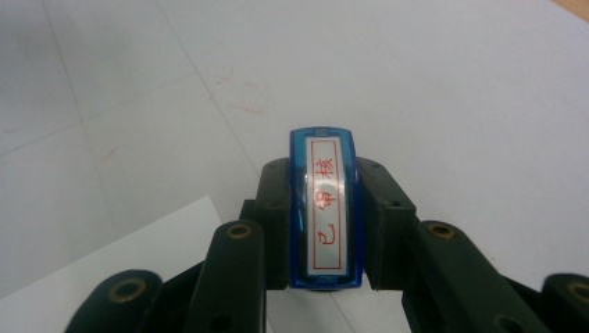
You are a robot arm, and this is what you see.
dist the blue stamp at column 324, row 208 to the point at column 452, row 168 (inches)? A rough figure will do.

Straight line: 6 inches.

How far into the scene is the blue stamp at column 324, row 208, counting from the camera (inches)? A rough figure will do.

Maybe 3 inches.

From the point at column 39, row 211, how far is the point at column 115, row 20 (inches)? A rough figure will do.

The distance is about 7 inches.

